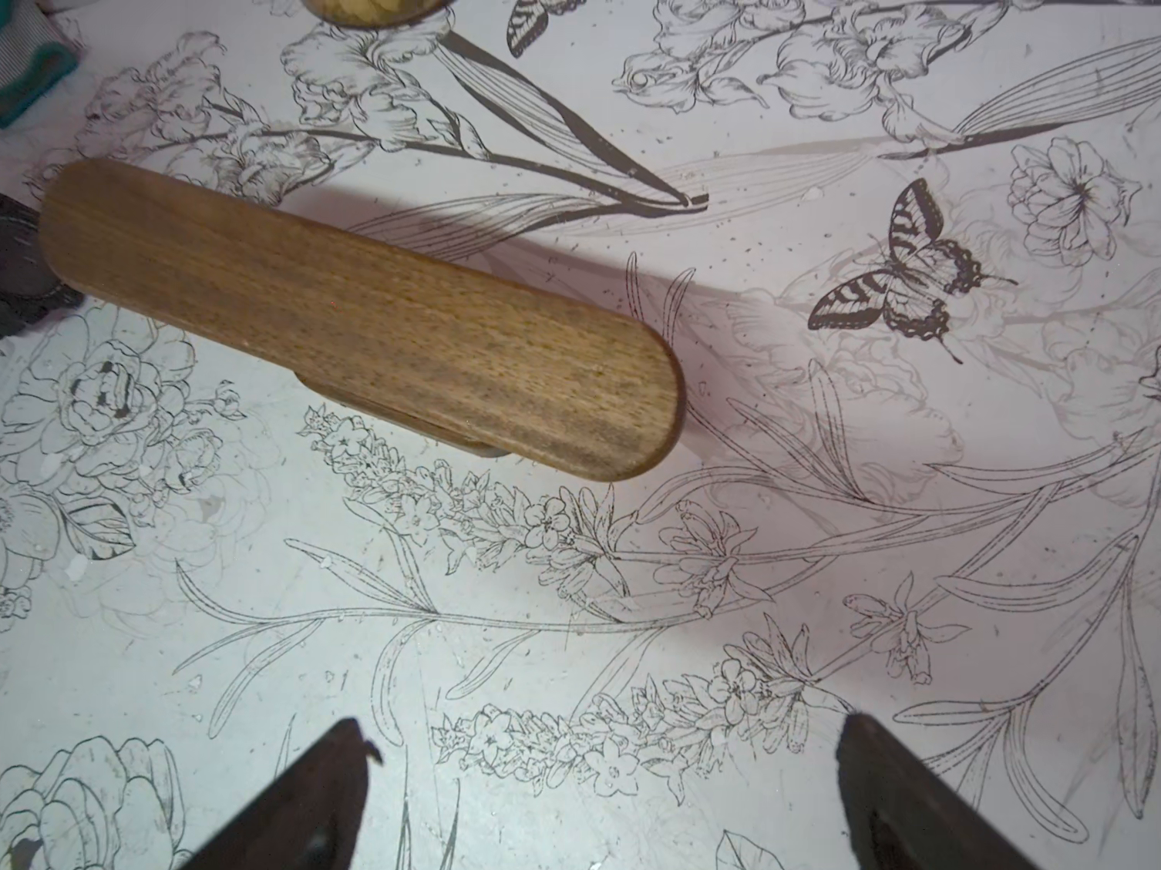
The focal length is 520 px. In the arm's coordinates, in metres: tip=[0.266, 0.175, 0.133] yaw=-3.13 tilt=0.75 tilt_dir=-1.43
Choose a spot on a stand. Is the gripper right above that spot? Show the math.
Stand: at (355, 320)
Going straight down, the gripper lands at: (642, 675)
Error right in the image ≈ -0.089 m
Error up in the image ≈ 0.110 m
Image right, in the arm's axes = (cos(yaw), sin(yaw)) = (cos(-3.13), sin(-3.13)) = (-1.000, -0.012)
Image up, in the arm's axes = (-sin(yaw), cos(yaw)) = (0.012, -1.000)
Move = error right * image right + error up * image up = -0.089 * (-1.000, -0.012) + 0.110 * (0.012, -1.000) = (0.090, -0.109) m
Goal = tip + move = (0.266, 0.175) + (0.090, -0.109) = (0.356, 0.066) m
Distance to move = sqrt(0.090^2 + (-0.109)^2) = 0.141 m
Lined up (within 0.02 m)? 0.141 >= 0.02, so no
